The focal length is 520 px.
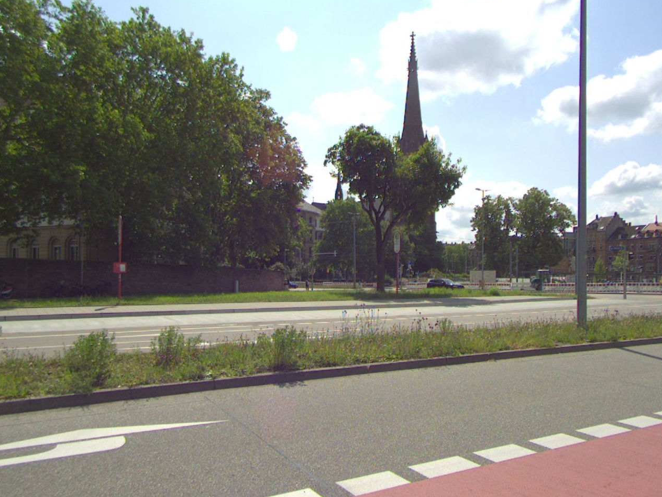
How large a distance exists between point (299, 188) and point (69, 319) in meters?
33.9

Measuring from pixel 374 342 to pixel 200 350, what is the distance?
8.92ft

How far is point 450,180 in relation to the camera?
33.7 meters

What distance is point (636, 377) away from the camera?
7.55 meters

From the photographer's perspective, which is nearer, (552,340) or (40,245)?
(552,340)

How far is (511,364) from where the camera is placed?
8.18 meters

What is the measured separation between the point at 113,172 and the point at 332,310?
17198 mm

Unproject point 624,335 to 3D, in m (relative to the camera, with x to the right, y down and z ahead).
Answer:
(6.24, 1.79, 11.41)

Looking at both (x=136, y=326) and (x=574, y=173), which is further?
(x=136, y=326)

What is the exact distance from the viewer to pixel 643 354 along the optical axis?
9.66 m

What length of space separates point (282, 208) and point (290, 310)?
84.4 ft

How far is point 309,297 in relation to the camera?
2544 cm

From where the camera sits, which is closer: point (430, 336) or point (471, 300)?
point (430, 336)

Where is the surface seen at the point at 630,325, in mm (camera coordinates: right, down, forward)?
(7053, 1768, 12639)

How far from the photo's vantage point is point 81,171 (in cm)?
2581

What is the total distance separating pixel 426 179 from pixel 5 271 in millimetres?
25975

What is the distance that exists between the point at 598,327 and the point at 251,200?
3396cm

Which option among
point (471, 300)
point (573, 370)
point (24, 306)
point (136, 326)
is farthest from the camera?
point (471, 300)

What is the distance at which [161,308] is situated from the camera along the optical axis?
19.0 meters

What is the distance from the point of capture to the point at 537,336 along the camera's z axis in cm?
1003

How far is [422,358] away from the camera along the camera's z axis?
26.9 ft

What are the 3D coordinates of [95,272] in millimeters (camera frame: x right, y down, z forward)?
(-15858, 1539, 33601)

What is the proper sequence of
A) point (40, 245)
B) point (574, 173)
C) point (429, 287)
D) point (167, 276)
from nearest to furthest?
point (574, 173)
point (429, 287)
point (167, 276)
point (40, 245)
